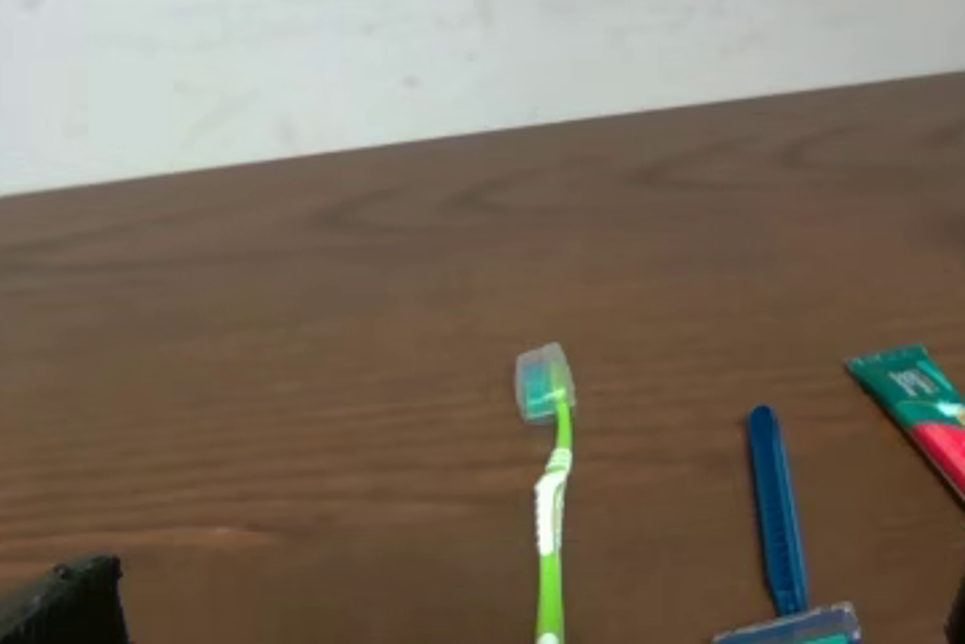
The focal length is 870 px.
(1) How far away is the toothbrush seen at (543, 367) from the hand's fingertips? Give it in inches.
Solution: approximately 11.0 inches
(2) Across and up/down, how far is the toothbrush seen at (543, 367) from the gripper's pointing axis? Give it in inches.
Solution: right by 0.4 inches; down by 4.8 inches
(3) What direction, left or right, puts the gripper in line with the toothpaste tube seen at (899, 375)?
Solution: right
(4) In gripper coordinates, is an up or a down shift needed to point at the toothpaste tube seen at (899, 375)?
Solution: down
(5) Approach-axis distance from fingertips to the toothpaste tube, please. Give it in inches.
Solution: approximately 9.0 inches
